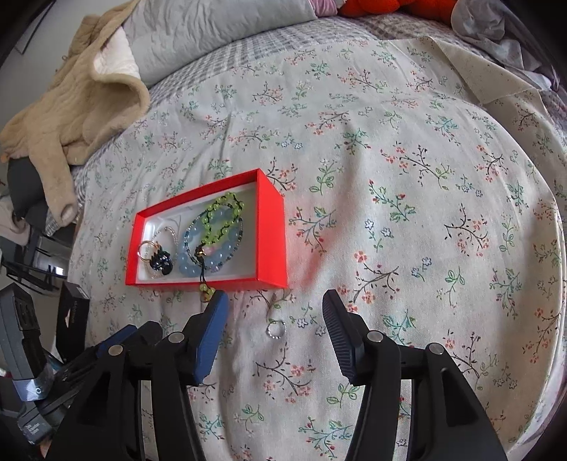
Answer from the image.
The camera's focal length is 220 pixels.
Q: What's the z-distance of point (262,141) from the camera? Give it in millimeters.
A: Depth: 265 millimeters.
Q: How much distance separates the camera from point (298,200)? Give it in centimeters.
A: Estimated at 22.3 centimeters.
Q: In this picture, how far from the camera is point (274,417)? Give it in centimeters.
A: Estimated at 14.8 centimeters.
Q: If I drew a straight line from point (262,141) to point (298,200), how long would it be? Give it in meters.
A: Approximately 0.107 meters.
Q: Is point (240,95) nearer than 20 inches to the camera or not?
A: Yes.
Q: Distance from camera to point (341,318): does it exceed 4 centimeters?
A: Yes.
